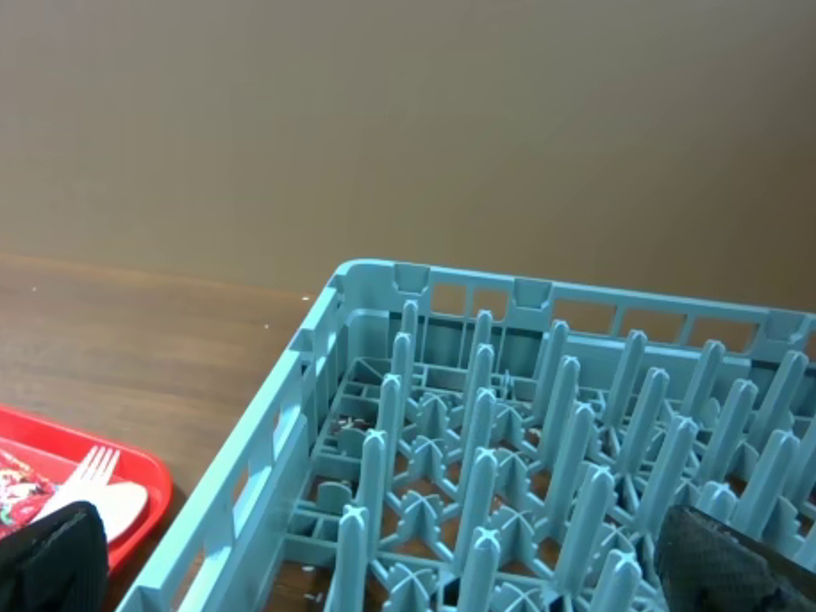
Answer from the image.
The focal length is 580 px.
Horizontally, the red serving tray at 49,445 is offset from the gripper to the left.
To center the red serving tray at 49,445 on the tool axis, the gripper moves 21.9 cm left and 16.0 cm down.
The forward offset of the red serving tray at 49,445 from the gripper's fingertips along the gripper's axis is 23.5 cm.
